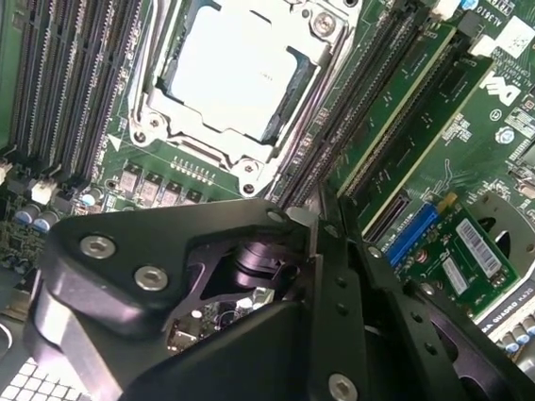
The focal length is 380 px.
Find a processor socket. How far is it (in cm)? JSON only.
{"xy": [240, 75], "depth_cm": 15.3}
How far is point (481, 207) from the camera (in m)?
0.163
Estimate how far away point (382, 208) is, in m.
0.160
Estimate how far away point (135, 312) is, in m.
0.068
